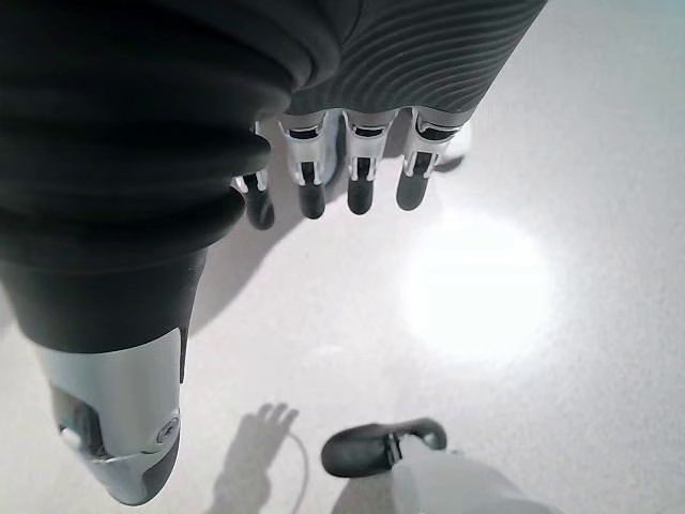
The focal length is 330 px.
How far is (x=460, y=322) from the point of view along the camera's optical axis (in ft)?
1.637

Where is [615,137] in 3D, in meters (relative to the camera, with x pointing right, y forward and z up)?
(0.451, 0.527, 0.200)

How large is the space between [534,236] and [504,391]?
0.777 feet

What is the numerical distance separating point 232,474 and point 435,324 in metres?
0.383

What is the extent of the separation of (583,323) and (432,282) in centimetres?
21.5

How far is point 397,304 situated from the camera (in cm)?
52.1

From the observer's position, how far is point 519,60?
1.910 feet

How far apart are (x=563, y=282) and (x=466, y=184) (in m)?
0.206

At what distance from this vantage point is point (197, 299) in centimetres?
57.7

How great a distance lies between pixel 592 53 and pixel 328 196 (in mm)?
528

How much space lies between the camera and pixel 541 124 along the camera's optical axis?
1.801 feet

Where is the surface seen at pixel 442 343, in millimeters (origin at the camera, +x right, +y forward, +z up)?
(160, 497, -124)

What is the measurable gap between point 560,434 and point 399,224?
0.370 meters

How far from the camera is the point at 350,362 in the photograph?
0.515 meters

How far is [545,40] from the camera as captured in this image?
1.926 ft

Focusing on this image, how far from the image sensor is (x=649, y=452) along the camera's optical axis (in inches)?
17.02

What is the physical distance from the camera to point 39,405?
0.580 m

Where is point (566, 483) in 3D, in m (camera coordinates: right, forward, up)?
(0.307, 0.438, -0.296)
